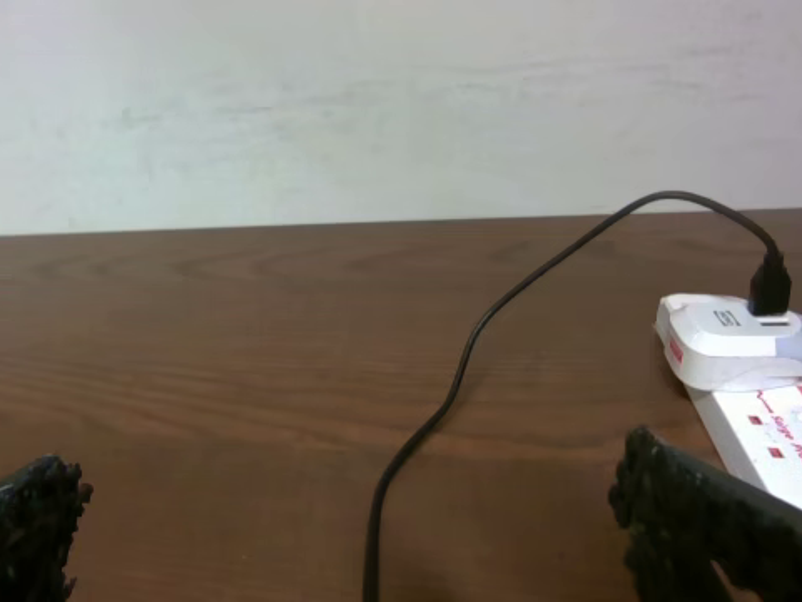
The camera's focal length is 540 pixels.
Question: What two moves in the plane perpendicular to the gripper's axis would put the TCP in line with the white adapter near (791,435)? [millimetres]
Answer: Move the gripper 227 mm to the right and 101 mm down.

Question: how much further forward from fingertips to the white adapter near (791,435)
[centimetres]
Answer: Approximately 14.4 cm.

